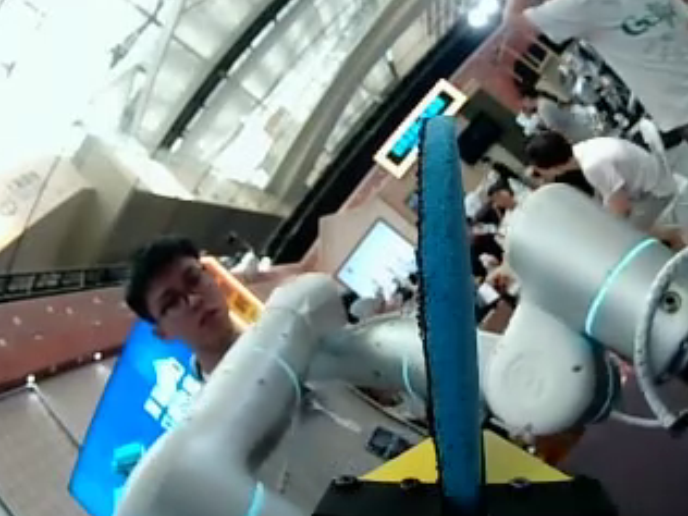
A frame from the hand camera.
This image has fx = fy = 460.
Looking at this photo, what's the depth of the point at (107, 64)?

Approx. 433.2 cm.

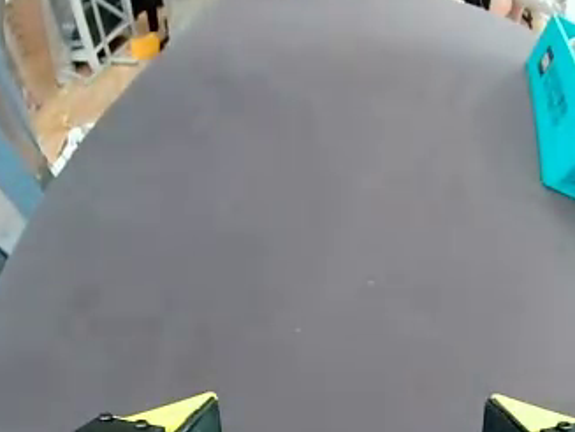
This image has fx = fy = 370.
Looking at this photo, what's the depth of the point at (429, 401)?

Approx. 29.0 cm.

